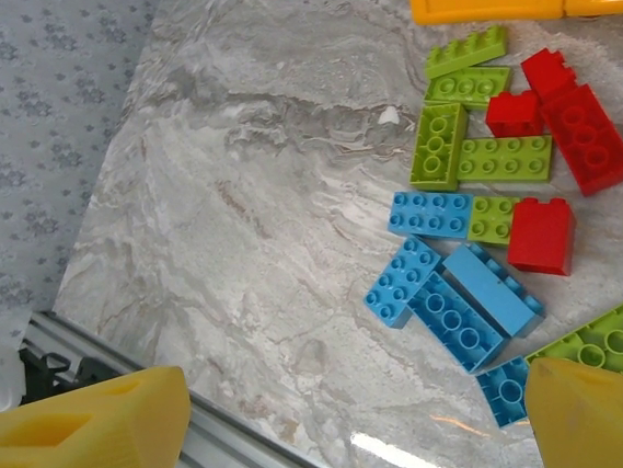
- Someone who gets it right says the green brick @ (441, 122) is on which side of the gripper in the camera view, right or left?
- right
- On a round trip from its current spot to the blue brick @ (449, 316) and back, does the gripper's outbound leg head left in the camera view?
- no
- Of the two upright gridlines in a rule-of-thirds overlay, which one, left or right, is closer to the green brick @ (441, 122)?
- right
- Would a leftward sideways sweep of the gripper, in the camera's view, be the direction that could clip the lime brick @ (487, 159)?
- no
